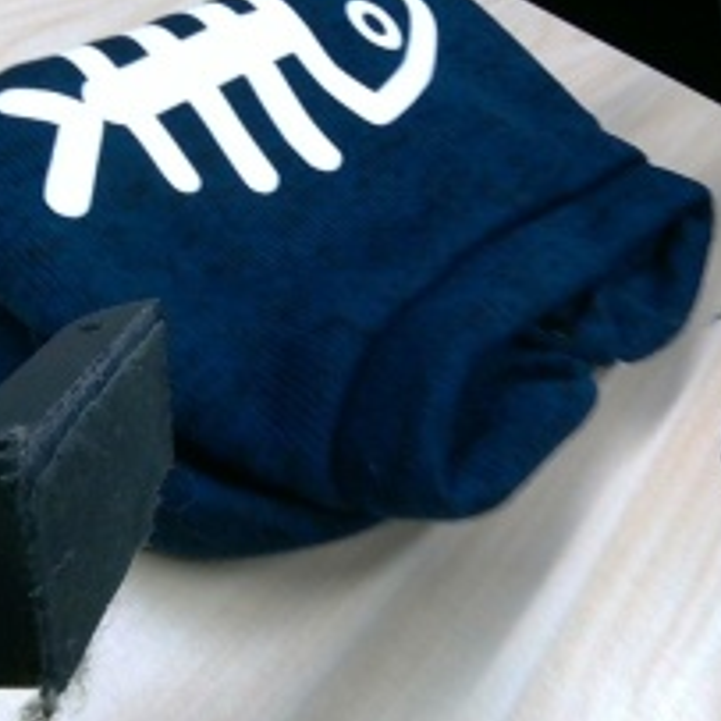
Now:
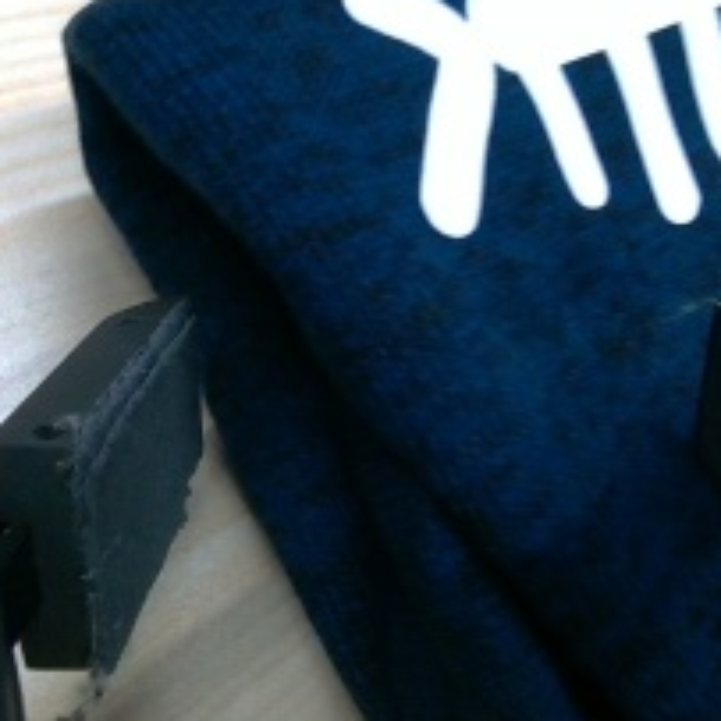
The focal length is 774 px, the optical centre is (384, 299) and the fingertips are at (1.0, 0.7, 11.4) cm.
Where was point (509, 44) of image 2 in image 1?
[115, 108]
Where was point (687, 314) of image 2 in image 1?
[276, 245]
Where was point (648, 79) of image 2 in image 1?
[224, 112]
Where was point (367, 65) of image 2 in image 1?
[9, 135]
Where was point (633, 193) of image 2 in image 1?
[223, 180]
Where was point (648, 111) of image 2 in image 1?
[227, 131]
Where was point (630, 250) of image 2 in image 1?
[223, 212]
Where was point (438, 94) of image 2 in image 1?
[59, 143]
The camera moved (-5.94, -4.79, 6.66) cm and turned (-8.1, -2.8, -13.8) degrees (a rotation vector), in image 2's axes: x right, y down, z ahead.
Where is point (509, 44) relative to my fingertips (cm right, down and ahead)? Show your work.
In image 1: (115, 108)
Lens distortion: small
With the camera's turn undone = (115, 108) rotated by (8.1, 2.8, 13.8) degrees = (212, -66)
Parallax in x = 212 - 509 = -297 px
Pixels from centre = 212 - 384 = -172 px
Depth = (focal length * move right - pixels from centre * move ahead) / parallax = (774 * (-5.94) - (-172) * 6.66) / (-297) = (-4597.56 - (-1145.52)) / (-297) = -3452.04 / (-297) = 11.6 cm
Right of the camera = (x - centre x) * depth / focal length = (509 - 384) * 11.6 / 774 = 1.9 cm
Down from the camera = (y - centre y) * depth / focal length = (44 - 299) * 11.6 / 774 = -3.8 cm
From the fingertips = (right, down, depth) - fingertips = (1.9, -3.8, 11.6) - (1.0, 0.7, 11.4) = (0.9, -4.5, 0.2) cm
Between the fingers? no
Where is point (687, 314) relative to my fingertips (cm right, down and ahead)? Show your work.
In image 1: (276, 245)
Lens distortion: small
With the camera's turn undone = (276, 245) rotated by (8.1, 2.8, 13.8) degrees = (342, 115)
Parallax in x = 342 - 687 = -345 px
Pixels from centre = 342 - 384 = -42 px
Depth = (focal length * move right - pixels from centre * move ahead) / parallax = (774 * (-5.94) - (-42) * 6.66) / (-345) = (-4597.56 - (-279.72)) / (-345) = -4317.84 / (-345) = 12.5 cm
Right of the camera = (x - centre x) * depth / focal length = (687 - 384) * 12.5 / 774 = 4.9 cm
Down from the camera = (y - centre y) * depth / focal length = (314 - 299) * 12.5 / 774 = 0.2 cm
From the fingertips = (right, down, depth) - fingertips = (4.9, 0.2, 12.5) - (1.0, 0.7, 11.4) = (3.9, -0.5, 1.1) cm
Between the fingers? maybe
